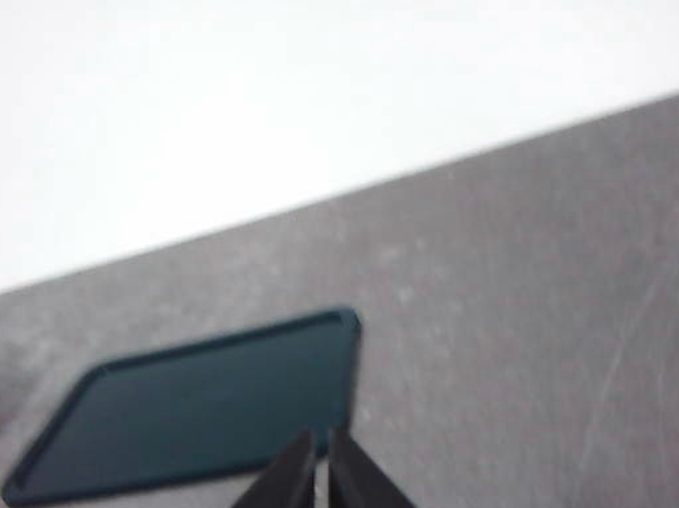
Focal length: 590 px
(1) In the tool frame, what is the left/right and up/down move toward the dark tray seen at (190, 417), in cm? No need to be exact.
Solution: left 9, then down 16
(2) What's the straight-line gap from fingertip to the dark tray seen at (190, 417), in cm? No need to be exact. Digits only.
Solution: 33
